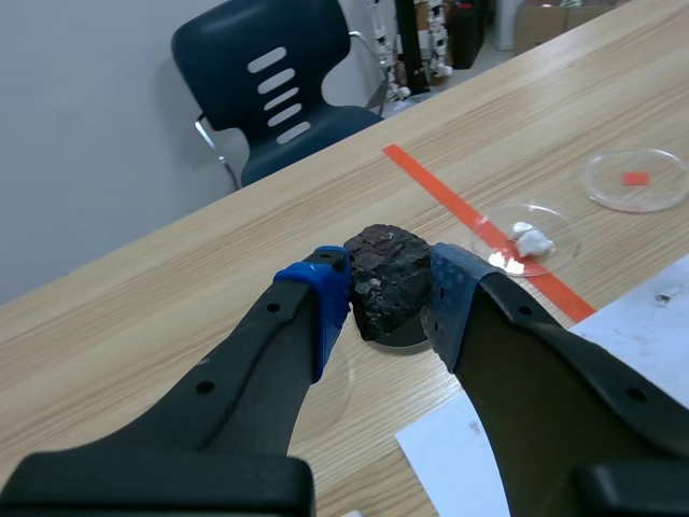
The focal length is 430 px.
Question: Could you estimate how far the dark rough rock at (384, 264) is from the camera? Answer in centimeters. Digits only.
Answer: 14.2

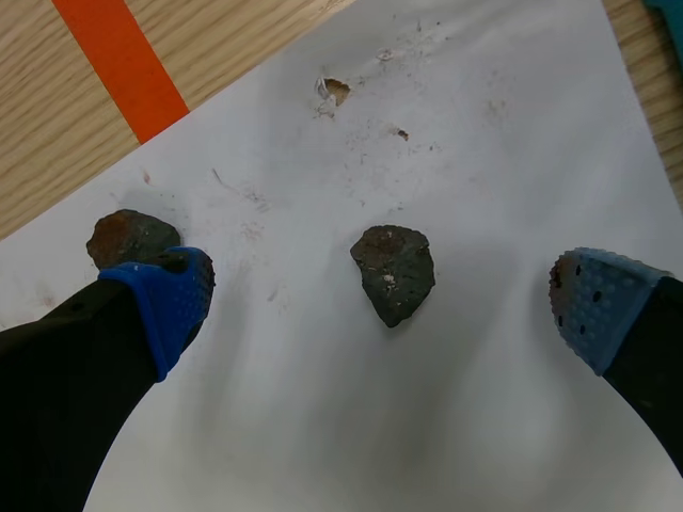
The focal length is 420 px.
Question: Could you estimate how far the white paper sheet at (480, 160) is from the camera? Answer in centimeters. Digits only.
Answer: 12.4

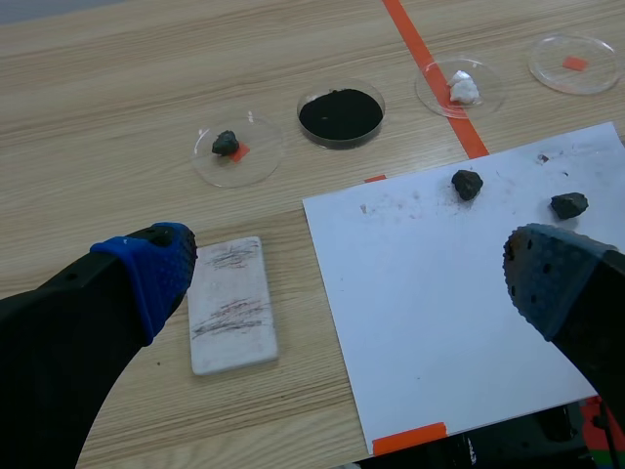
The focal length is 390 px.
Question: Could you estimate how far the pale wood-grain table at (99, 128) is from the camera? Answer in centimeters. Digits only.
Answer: 40.6

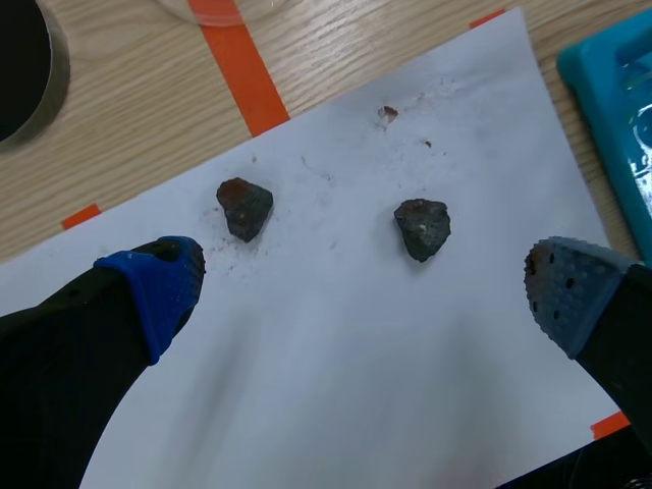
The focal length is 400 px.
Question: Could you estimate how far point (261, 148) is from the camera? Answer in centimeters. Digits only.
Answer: 18.9

